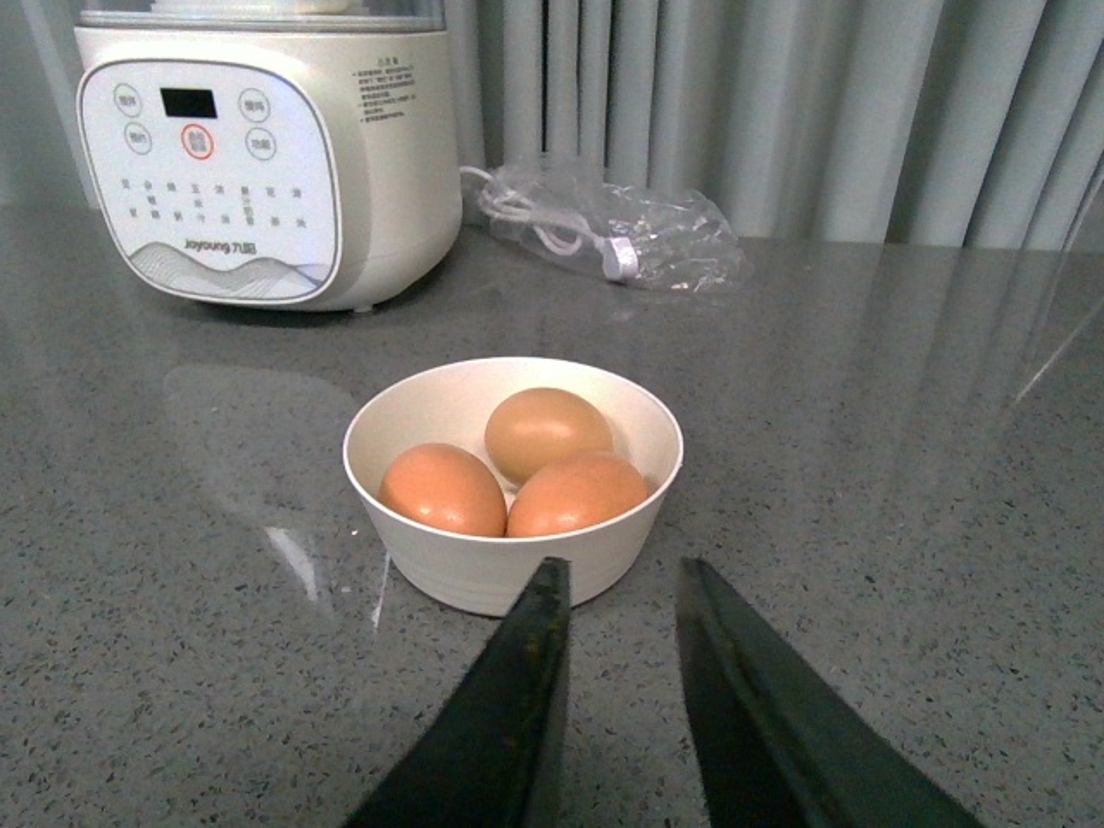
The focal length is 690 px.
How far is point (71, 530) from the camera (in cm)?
26.7
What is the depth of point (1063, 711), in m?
0.206
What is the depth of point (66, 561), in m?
0.252
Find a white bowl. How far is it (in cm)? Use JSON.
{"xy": [442, 404], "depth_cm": 28.6}
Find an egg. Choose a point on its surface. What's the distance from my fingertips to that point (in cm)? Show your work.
Where the fingertips would meet: at (607, 576), depth ≈ 10.0 cm
Egg: at (435, 483), depth ≈ 22.8 cm
Forward = object depth − fingertip depth = 22.8 − 10.0 = 12.8 cm
Right of the fingertips ≈ -4.7 cm
Down from the fingertips ≈ -0.2 cm
Total distance = √(forward² + right² + down²) = √(12.8² + (-4.7)² + (-0.2)²) = 13.6 cm
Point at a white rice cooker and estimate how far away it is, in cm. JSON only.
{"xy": [269, 138], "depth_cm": 36.3}
